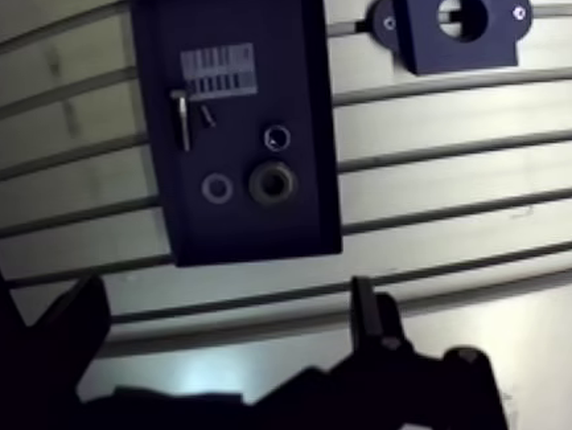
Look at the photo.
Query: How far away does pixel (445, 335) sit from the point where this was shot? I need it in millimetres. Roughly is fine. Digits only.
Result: 409
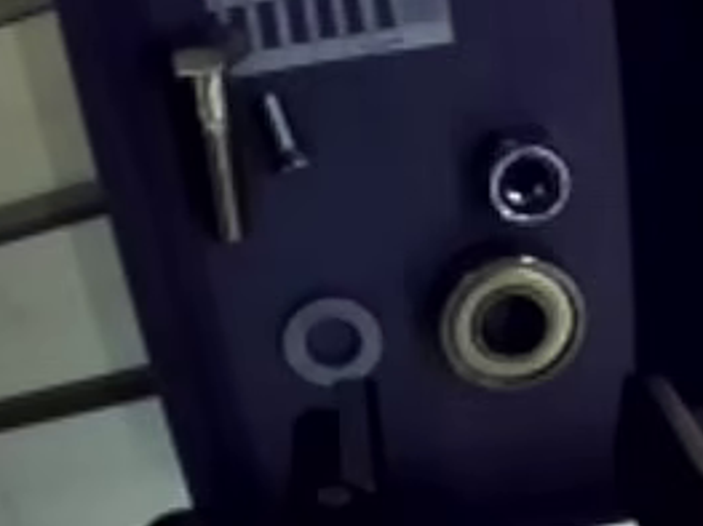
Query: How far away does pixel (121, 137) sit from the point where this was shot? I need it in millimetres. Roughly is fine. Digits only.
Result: 202
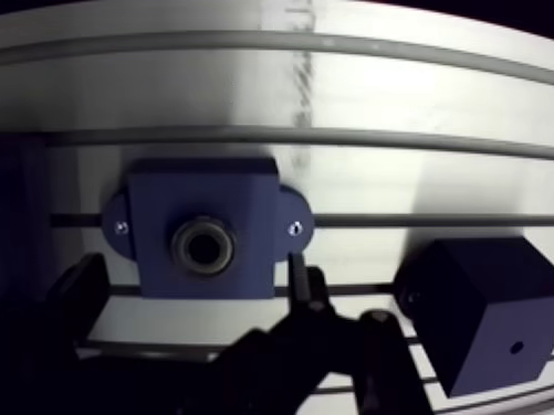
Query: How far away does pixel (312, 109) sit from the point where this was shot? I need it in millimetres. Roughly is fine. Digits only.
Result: 215
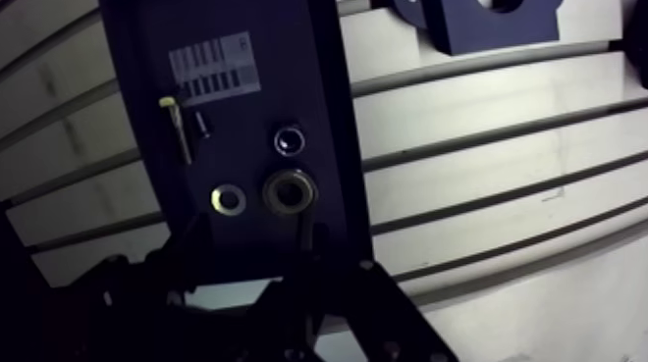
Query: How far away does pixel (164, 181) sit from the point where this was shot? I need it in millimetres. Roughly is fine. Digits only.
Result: 218
